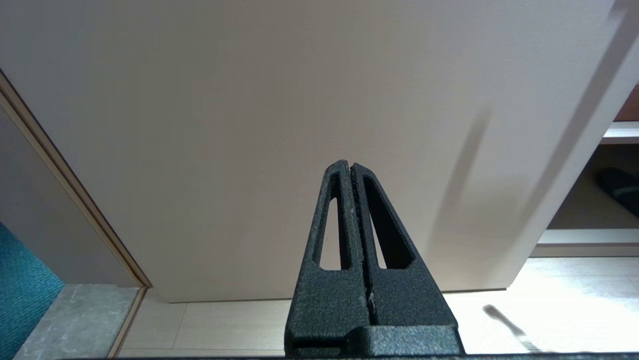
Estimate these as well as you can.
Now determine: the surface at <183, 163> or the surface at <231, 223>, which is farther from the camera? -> The surface at <231, 223>
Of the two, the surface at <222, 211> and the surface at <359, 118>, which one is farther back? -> The surface at <222, 211>
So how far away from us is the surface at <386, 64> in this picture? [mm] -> 476 millimeters
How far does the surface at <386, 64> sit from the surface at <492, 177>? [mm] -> 320 millimeters
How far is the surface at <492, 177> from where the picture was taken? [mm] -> 621 millimeters
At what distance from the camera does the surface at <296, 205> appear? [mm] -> 662 millimeters
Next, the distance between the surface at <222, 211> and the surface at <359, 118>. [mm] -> 340 millimeters
